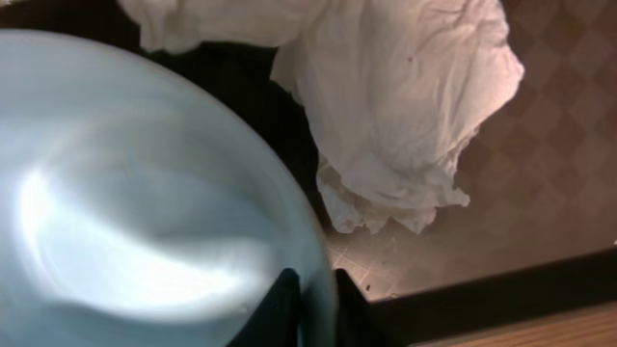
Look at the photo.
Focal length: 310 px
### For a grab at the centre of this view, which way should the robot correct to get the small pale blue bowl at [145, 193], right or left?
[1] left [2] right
[1] left

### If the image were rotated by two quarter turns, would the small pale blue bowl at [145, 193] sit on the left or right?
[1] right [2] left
[1] right

